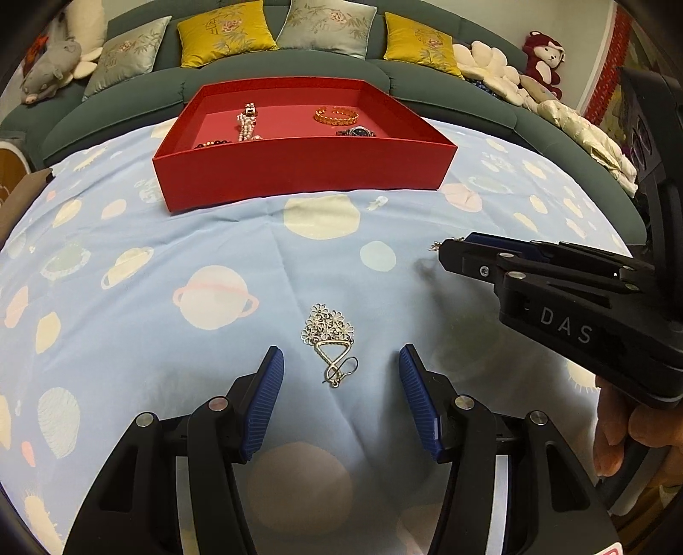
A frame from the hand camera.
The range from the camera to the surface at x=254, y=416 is 7.8 cm.
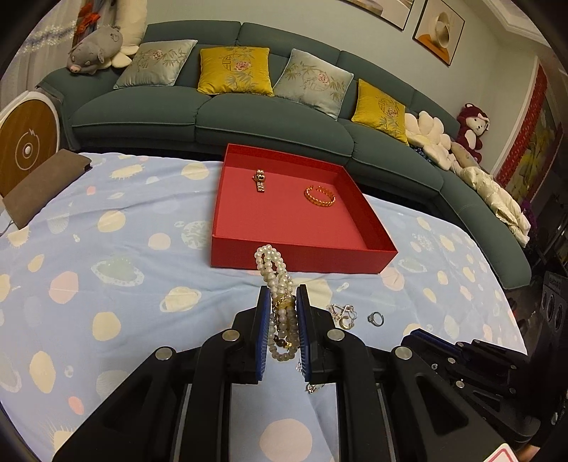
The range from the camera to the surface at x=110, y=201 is 25.0 cm.
